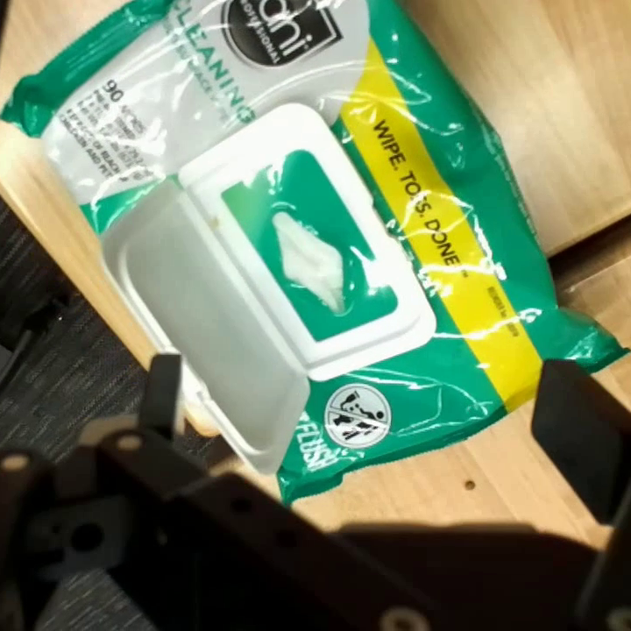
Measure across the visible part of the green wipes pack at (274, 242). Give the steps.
True size ≈ 14.1 cm
Edge pixels: (143, 326), (480, 113)
Size in pixels = √((480 − 143)² + (326 − 113)²) = 399 px
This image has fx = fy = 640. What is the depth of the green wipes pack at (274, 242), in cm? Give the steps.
Distance = focal length × true size / size in pixels = 640 × 14.1 / 399 = 22.6 cm
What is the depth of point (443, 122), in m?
0.227
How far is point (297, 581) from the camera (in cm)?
7.6
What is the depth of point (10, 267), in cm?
136.1
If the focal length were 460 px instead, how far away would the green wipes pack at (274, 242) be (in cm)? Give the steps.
Distance = focal length × true size / size in pixels = 460 × 14.1 / 399 = 16.3 cm
